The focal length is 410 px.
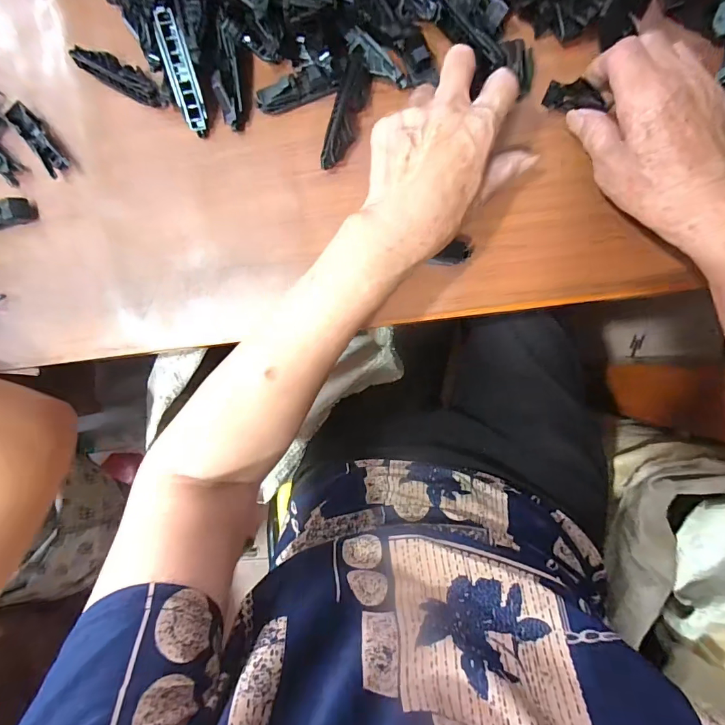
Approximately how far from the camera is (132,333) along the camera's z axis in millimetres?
356

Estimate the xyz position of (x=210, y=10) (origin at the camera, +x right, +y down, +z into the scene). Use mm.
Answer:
(-113, -262, 314)

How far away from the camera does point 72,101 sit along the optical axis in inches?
14.23

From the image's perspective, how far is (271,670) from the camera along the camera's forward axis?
7.44 inches

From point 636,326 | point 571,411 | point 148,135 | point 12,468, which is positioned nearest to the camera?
point 12,468

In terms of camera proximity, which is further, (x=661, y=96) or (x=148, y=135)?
(x=148, y=135)

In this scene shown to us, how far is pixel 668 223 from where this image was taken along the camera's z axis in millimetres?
257

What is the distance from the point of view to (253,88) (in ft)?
1.123

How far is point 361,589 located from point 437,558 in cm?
6.0

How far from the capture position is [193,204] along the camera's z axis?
0.352 meters

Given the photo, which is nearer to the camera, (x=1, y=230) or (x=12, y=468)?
(x=12, y=468)

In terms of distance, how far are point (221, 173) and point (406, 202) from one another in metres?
0.181

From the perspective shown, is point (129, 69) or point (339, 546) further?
point (129, 69)

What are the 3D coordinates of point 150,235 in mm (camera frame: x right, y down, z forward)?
(-183, -108, 353)

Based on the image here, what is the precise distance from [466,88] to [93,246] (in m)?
0.319

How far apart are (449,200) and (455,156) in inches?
1.03

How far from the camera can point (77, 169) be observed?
359 mm

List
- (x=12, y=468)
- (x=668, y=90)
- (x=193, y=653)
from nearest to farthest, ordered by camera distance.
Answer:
1. (x=193, y=653)
2. (x=668, y=90)
3. (x=12, y=468)

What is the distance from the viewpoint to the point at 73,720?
150 millimetres

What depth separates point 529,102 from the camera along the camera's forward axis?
12.80 inches

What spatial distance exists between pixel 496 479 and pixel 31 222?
481mm

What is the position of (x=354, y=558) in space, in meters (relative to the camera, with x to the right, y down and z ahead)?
(-0.006, 0.143, 0.293)

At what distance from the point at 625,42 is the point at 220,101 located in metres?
0.282
